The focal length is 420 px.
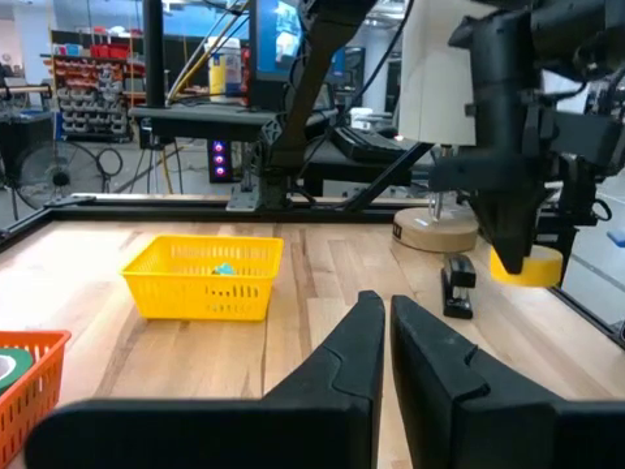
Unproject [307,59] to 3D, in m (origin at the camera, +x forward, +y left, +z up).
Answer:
(0.595, 0.005, 0.246)

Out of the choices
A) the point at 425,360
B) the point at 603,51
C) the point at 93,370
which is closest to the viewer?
the point at 425,360

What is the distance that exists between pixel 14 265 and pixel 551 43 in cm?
64.9

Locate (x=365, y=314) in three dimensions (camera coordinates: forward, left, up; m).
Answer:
(0.091, -0.012, -0.017)

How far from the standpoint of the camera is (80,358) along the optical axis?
40.1cm

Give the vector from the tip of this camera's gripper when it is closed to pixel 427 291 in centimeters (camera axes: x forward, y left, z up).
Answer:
(43.1, -13.1, -5.4)

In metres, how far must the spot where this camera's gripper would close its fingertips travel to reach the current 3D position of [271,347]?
0.33

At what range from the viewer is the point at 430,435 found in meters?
0.07

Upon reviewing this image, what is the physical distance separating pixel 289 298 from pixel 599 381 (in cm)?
33.5

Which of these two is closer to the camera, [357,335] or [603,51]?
[357,335]

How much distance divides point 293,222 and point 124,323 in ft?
1.18

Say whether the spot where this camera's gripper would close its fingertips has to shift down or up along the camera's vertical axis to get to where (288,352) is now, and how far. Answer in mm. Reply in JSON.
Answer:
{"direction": "down", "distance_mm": 95}

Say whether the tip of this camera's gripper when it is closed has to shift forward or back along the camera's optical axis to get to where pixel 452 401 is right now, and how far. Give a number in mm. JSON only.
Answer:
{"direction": "back", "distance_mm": 49}

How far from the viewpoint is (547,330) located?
1.499ft

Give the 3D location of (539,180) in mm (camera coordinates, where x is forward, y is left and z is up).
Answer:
(314, -177, 42)

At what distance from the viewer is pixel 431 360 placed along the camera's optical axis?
0.229 feet

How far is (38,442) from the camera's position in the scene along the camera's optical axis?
3.8 centimetres

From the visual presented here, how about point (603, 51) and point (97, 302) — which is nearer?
point (603, 51)

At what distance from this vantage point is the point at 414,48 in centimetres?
57.1

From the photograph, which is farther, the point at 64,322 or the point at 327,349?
the point at 64,322

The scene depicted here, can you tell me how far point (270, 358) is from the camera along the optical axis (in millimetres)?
407

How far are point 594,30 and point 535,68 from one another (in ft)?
0.14

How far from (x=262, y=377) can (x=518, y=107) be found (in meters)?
0.31

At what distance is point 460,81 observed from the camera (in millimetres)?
558

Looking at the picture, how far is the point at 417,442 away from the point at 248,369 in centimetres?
33.5

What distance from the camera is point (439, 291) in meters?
0.54

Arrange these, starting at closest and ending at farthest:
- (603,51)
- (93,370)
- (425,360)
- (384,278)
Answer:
(425,360)
(603,51)
(93,370)
(384,278)
